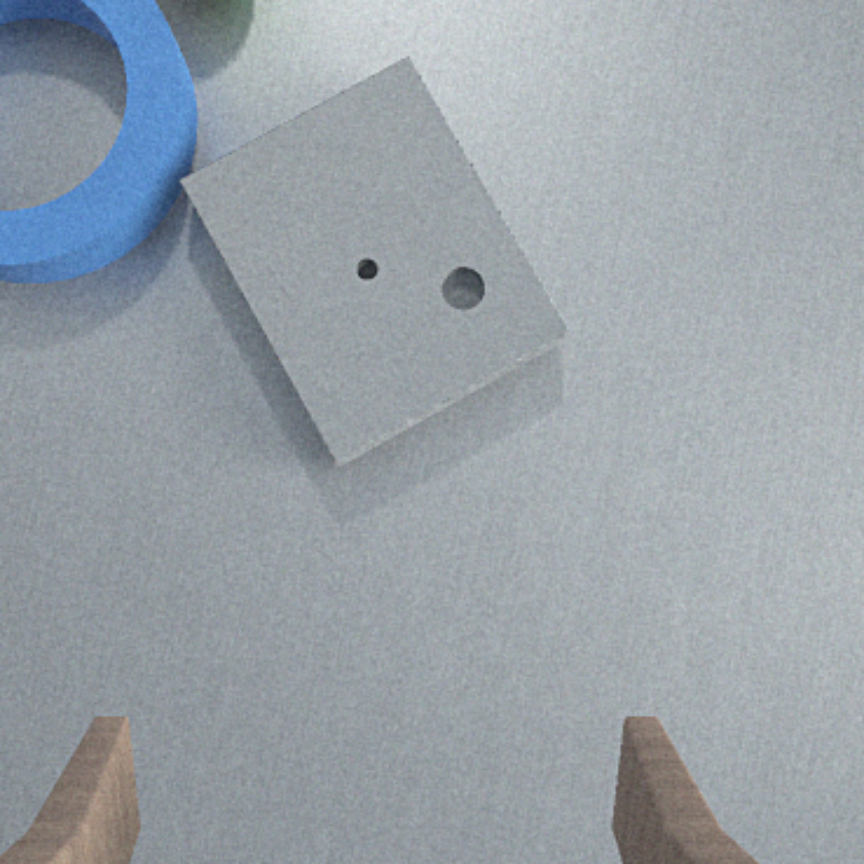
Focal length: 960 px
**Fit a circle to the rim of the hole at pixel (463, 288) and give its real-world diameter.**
About 14 millimeters.

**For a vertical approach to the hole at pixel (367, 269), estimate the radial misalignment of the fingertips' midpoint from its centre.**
About 111 millimeters.

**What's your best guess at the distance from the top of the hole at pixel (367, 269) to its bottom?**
About 7 millimeters.

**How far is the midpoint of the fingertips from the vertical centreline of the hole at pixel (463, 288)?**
About 107 millimeters.

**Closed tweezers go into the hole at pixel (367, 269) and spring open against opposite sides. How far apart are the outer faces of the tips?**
About 7 millimeters.

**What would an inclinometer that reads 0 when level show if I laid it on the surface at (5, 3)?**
About 90 degrees.

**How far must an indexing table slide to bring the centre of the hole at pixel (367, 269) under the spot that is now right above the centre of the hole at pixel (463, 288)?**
About 30 millimeters.

